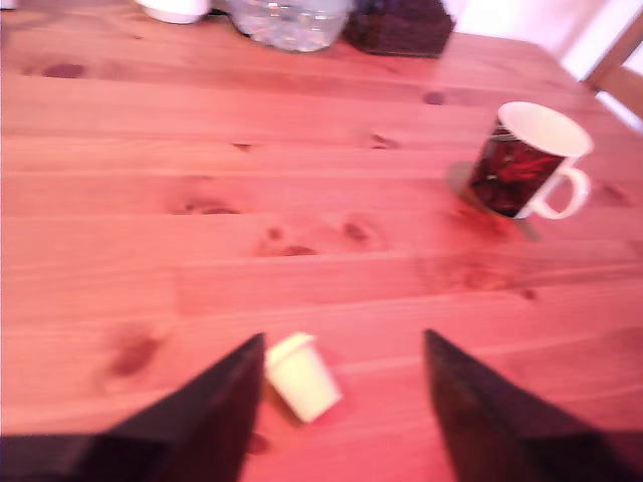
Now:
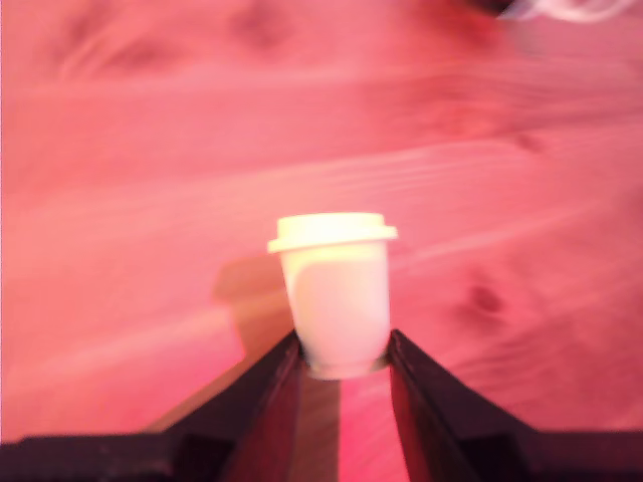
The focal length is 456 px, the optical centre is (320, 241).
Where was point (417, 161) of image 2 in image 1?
[448, 301]
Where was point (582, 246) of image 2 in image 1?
[572, 362]
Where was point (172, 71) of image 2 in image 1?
[313, 254]
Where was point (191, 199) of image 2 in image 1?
[319, 314]
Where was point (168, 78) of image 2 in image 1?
[311, 257]
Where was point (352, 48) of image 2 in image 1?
[409, 239]
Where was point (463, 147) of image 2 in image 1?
[481, 295]
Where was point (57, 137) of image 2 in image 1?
[262, 283]
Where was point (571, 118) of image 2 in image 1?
[569, 280]
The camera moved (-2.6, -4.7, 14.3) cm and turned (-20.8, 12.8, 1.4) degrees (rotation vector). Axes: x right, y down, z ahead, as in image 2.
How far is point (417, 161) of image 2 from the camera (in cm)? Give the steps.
Match in image 1: (448, 301)
Lens distortion: small
Without the rotation = (448, 301) rotated by (20.8, -12.8, -1.4) degrees = (343, 131)
Shift in x = 343 - 417 = -74 px
Pixels from centre = 343 - 320 = 23 px
Depth = (focal length * move right - pixels from centre * move ahead) / shift = (456 * (-2.6) - 23 * 14.3) / (-74) = (-1185.6 - 328.9) / (-74) = -1514.5 / (-74) = 20.5 cm
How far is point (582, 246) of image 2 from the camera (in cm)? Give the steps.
Match in image 1: (572, 362)
Lens distortion: small
Without the rotation = (572, 362) rotated by (20.8, -12.8, -1.4) degrees = (447, 186)
Shift in x = 447 - 582 = -135 px
Pixels from centre = 447 - 320 = 127 px
Depth = (focal length * move right - pixels from centre * move ahead) / shift = (456 * (-2.6) - 127 * 14.3) / (-135) = (-1185.6 - 1816.1) / (-135) = -3001.7 / (-135) = 22.2 cm
